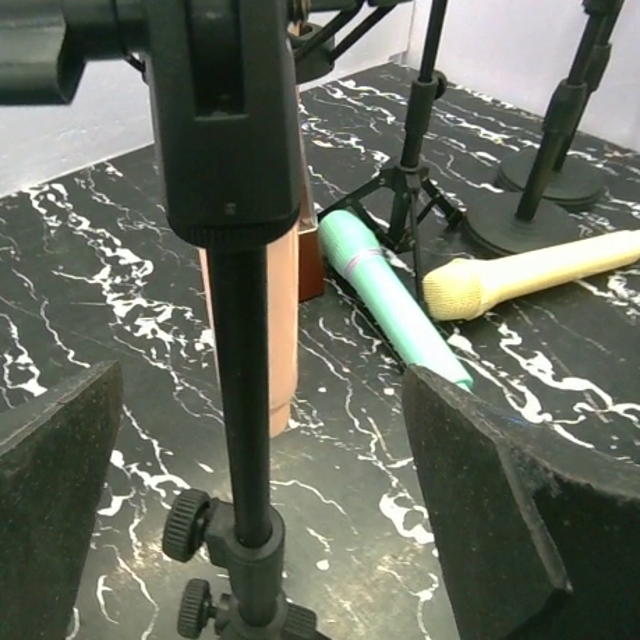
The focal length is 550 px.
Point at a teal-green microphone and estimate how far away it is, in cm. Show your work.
Pixel: (352, 248)
Endpoints: (375, 317), (409, 294)
Apparent size = sqrt((409 - 375)^2 + (317 - 294)^2) = 41 px
Real size: about 3.1 cm
Distance from the camera = focal length * real size / apparent size = 550 * 3.1 / 41 = 41.6 cm
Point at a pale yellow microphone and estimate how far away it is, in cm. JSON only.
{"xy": [466, 287], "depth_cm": 42.0}
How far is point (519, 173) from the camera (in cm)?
59.5
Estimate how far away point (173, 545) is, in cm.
16.4
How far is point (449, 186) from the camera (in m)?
0.603
